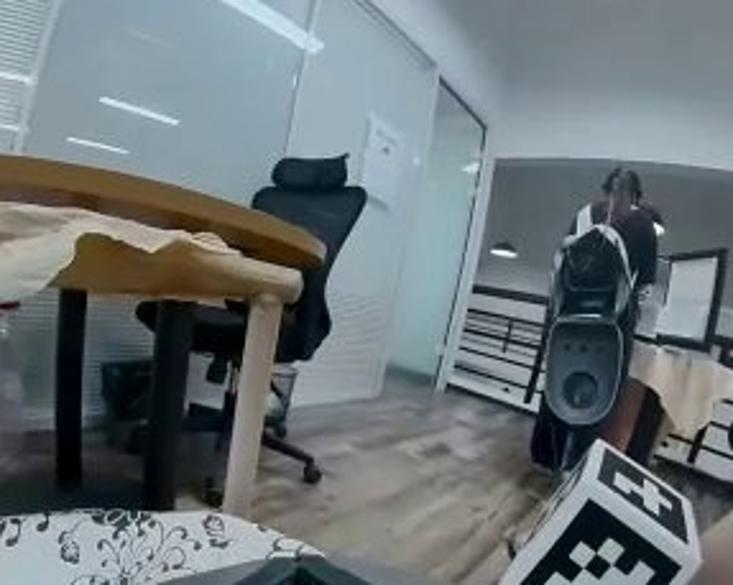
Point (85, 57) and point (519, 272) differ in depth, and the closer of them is point (85, 57).
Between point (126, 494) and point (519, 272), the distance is 3.37 m.
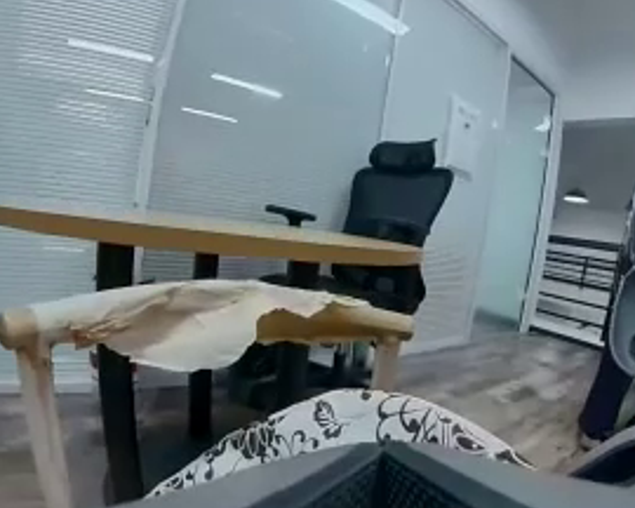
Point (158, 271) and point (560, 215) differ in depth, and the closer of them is point (158, 271).
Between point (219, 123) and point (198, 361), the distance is 1.32 m.
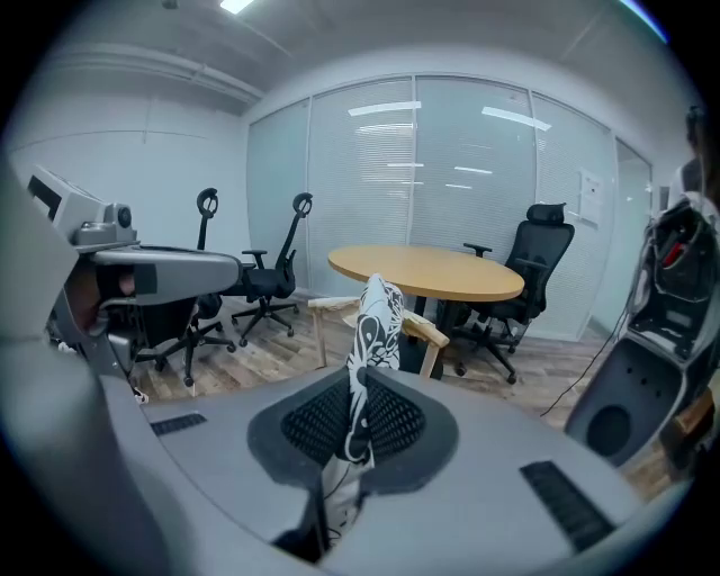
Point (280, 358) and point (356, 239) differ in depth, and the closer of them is point (280, 358).
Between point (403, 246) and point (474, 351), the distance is 0.93 m.
